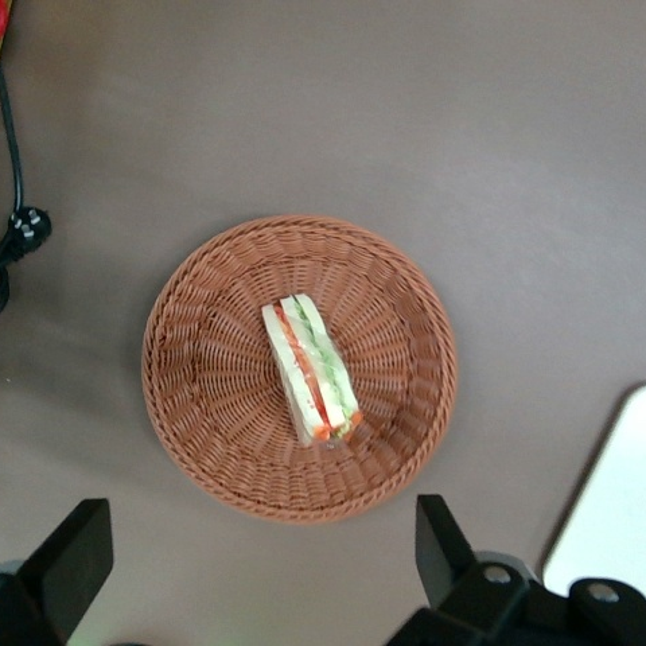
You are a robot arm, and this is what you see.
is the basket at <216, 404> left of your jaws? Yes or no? Yes
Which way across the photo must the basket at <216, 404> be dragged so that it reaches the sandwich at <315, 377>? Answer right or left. Right
